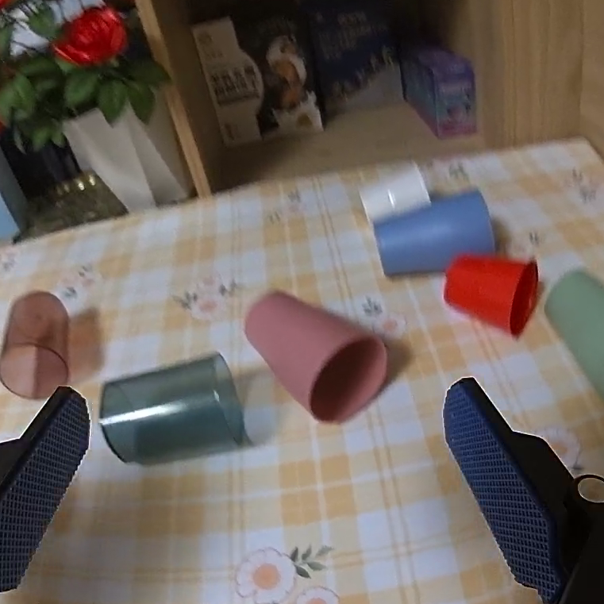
For my lab report, what is the width of the pink cup seen at x=302, y=344, in cm?
Answer:
6.2
Which one is more in the foreground, the blue cup seen at x=421, y=240 or the white vase seen at x=131, y=154?
Answer:
blue cup
Please compute the straight-line distance between the white vase seen at x=131, y=154 and the small white cup seen at x=399, y=194. In cm, please.
Answer:
34.8
How long do you think the pink cup seen at x=302, y=344 is, in cm?
Answer:
11.5
Please tell me the depth of the small white cup seen at x=399, y=194 as seen from the camera. In cm, please.
Answer:
47.4
